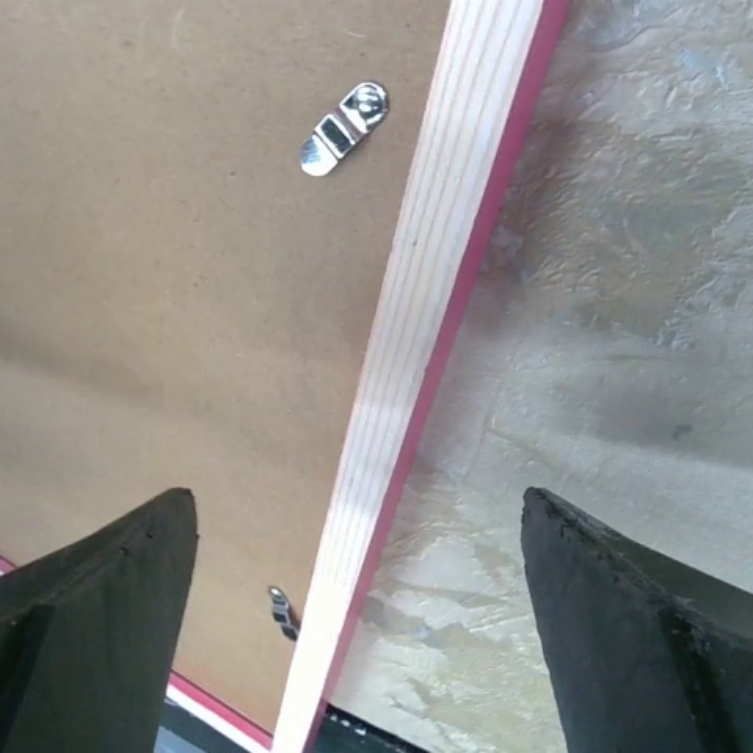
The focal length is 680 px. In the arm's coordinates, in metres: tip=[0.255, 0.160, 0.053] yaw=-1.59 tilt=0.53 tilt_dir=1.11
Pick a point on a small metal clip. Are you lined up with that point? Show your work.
Small metal clip: at (345, 126)
Spot straight below the gripper: (415, 429)
Error right in the picture ≈ -0.023 m
Error up in the picture ≈ 0.070 m
Picture right, in the arm's axes = (cos(yaw), sin(yaw)) = (cos(-1.59), sin(-1.59)) = (-0.019, -1.000)
Picture up, in the arm's axes = (-sin(yaw), cos(yaw)) = (1.000, -0.019)
Move = error right × picture right + error up × picture up = -0.023 × (-0.019, -1.000) + 0.070 × (1.000, -0.019) = (0.070, 0.022) m
Goal = tip + move = (0.255, 0.160) + (0.070, 0.022) = (0.325, 0.182) m
Distance to move = √(0.070² + 0.022²) = 0.073 m
Lined up (within 0.02 m)? 0.073 ≥ 0.02, so no
